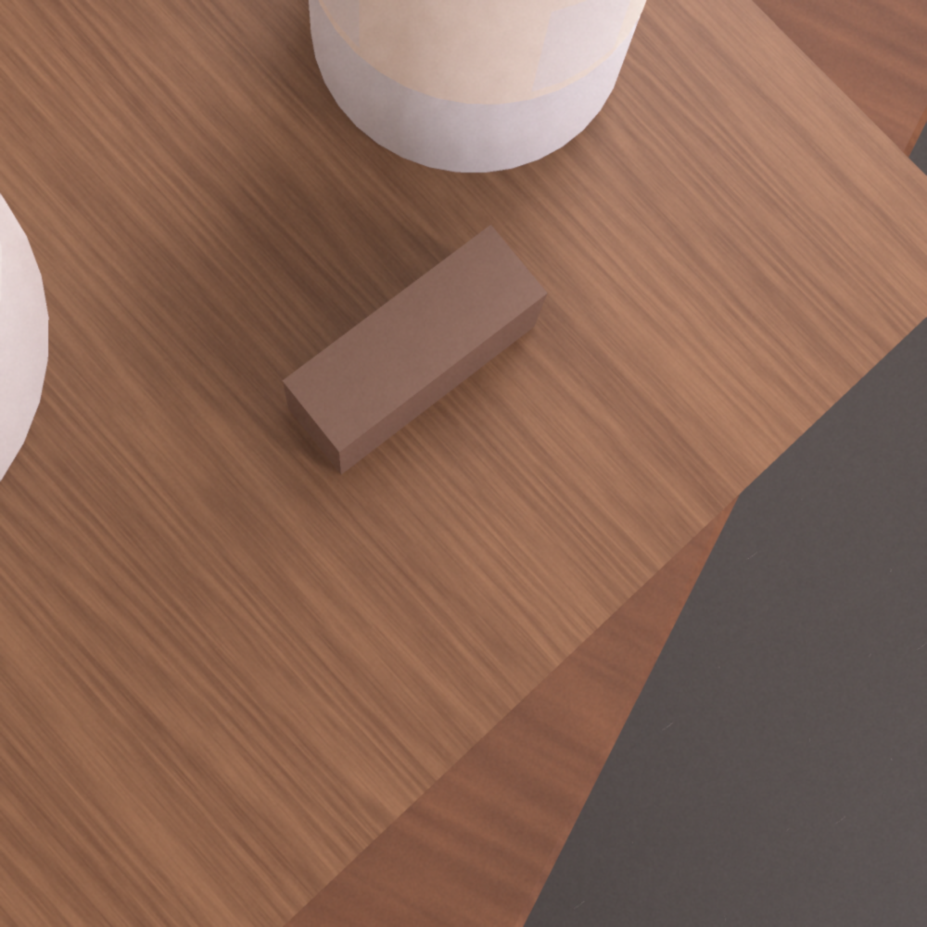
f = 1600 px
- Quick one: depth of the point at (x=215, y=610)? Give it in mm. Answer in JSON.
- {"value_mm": 355}
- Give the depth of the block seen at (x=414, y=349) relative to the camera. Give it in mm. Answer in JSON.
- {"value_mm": 341}
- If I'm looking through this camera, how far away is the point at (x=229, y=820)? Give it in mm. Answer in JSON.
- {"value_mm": 347}
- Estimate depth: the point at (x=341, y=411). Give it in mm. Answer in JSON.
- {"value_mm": 338}
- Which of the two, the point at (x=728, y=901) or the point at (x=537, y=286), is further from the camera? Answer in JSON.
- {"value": "point at (x=728, y=901)"}
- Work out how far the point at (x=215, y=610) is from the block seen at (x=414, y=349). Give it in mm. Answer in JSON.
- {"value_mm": 74}
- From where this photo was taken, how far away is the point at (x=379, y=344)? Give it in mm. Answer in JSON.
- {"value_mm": 341}
